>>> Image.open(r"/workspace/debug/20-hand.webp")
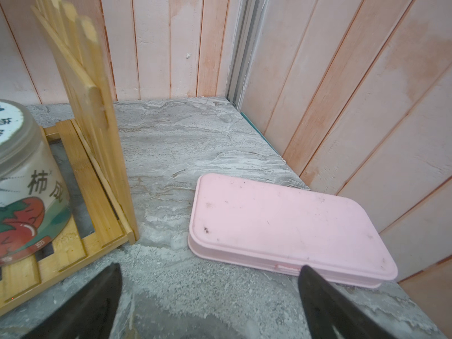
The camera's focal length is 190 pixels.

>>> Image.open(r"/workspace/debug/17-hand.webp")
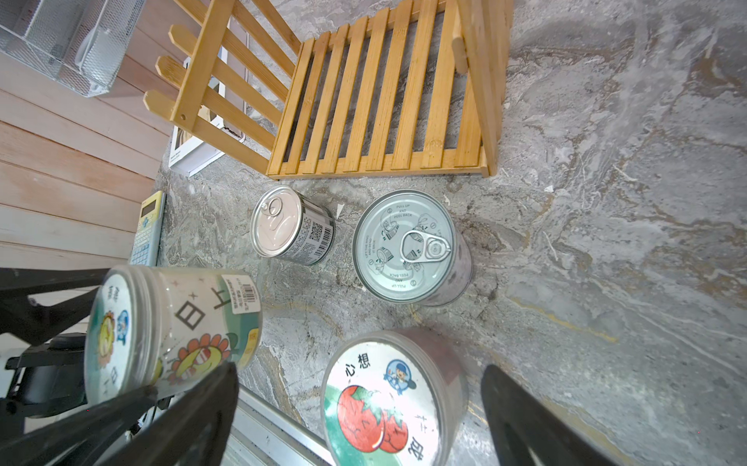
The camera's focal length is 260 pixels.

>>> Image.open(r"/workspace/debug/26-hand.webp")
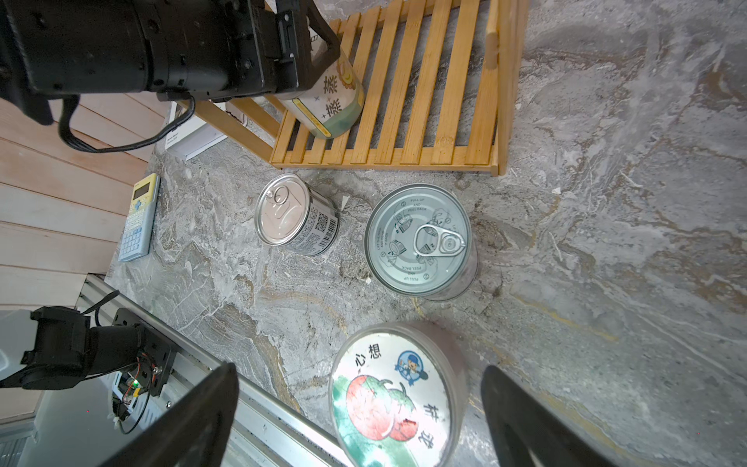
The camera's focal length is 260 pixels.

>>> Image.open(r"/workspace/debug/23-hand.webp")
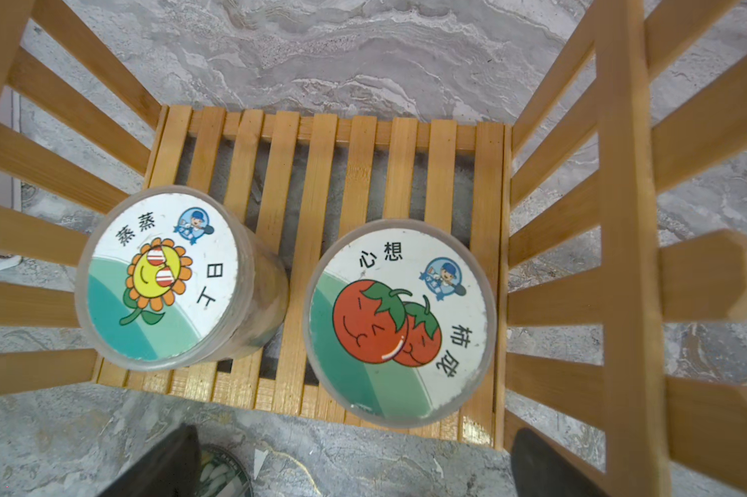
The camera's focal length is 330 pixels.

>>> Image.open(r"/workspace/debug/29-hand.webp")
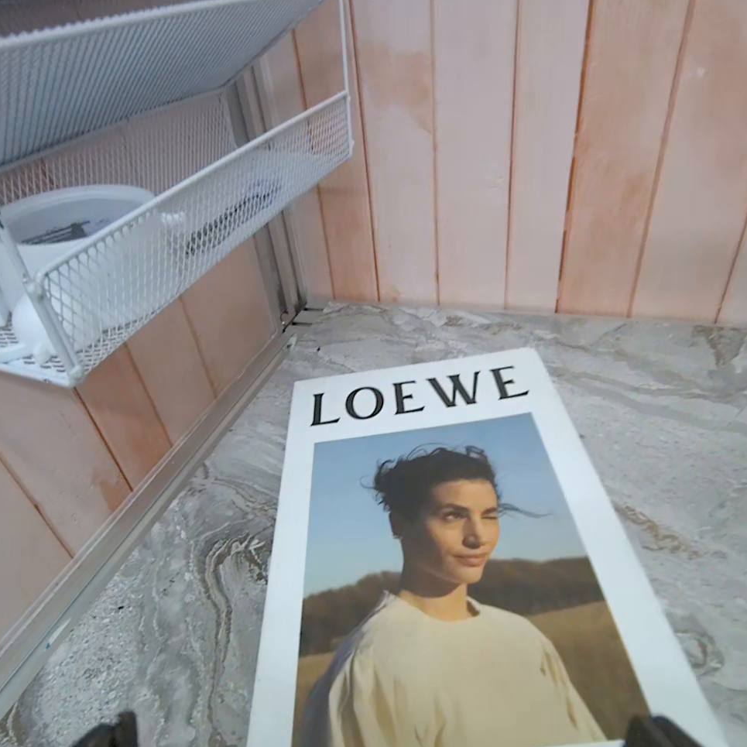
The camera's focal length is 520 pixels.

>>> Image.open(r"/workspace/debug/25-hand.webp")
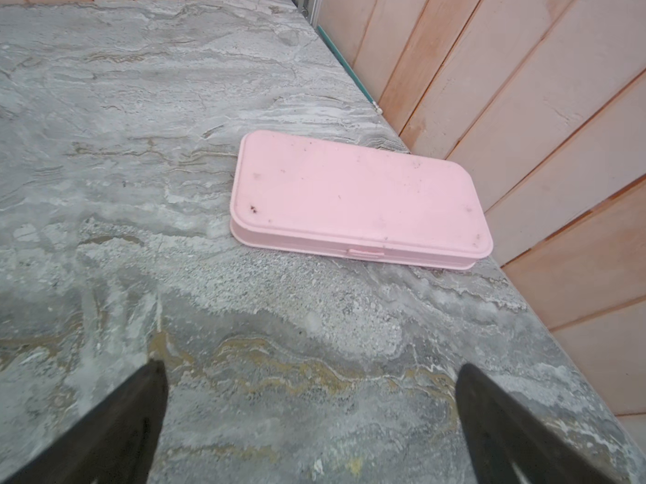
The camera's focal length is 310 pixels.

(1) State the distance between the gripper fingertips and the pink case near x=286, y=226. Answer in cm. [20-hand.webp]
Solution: The pink case near x=286, y=226 sits 13.3 cm from the gripper's fingertips.
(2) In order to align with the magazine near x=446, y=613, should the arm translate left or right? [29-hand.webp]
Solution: With the gripper as reference, the magazine near x=446, y=613 sits to the right.
